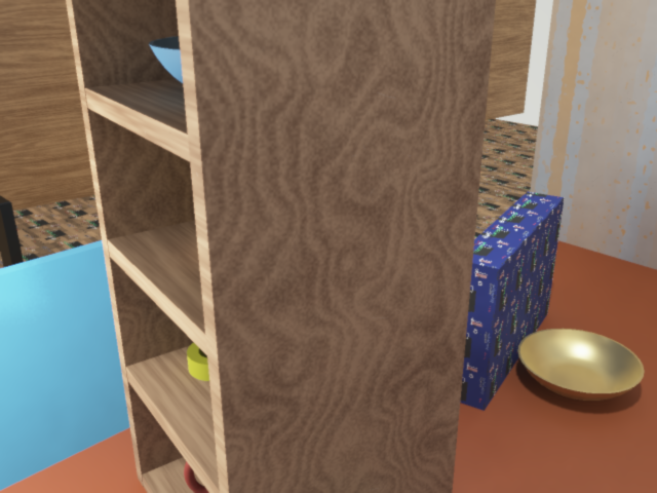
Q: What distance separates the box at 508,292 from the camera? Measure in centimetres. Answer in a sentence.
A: I'd estimate 82.6 centimeters.
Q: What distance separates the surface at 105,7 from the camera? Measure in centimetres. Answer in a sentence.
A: I'd estimate 54.4 centimeters.
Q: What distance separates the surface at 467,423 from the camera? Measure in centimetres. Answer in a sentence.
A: I'd estimate 82.2 centimeters.
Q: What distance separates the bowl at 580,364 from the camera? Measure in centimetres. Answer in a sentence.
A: I'd estimate 93.7 centimeters.
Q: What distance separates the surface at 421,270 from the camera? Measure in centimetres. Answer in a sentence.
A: I'd estimate 53.0 centimeters.
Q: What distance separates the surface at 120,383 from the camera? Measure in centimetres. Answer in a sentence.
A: I'd estimate 101.6 centimeters.
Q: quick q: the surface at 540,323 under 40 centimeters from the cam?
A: nope
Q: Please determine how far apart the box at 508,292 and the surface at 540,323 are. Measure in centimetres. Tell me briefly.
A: Looks like 25.2 centimeters.
